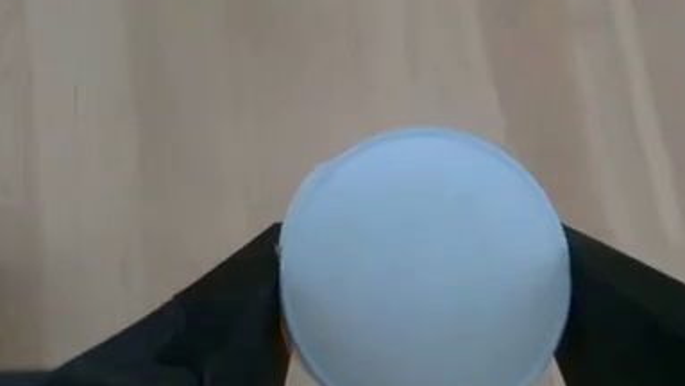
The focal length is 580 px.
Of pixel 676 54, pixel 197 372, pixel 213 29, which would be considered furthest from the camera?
pixel 676 54

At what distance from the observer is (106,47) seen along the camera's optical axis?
28.8 cm

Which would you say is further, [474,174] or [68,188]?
[68,188]

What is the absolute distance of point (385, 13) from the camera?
12.15 inches

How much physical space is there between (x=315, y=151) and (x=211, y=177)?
2.08 inches

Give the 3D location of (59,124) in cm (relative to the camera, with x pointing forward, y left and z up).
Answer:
(28.1, 13.6, 3.3)

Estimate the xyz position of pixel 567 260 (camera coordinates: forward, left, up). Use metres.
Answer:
(0.090, -0.035, -0.010)

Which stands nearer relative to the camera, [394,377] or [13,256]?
[394,377]

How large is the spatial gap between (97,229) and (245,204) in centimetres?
7.0

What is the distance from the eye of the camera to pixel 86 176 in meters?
0.280

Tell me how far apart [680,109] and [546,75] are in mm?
83

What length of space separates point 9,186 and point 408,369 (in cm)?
25.2

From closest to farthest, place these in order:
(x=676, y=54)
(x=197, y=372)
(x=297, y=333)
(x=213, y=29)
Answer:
(x=197, y=372)
(x=297, y=333)
(x=213, y=29)
(x=676, y=54)

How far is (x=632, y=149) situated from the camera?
31.9 cm

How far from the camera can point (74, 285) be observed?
275 millimetres

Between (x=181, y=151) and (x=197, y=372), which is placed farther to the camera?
(x=181, y=151)

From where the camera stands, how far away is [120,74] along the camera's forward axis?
28.7 cm

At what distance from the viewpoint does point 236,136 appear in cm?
29.1

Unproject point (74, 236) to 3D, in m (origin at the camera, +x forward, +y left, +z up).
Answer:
(0.277, 0.125, -0.020)

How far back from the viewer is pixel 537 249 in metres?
0.090

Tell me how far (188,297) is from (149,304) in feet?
0.713

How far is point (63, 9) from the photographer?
28.7 cm
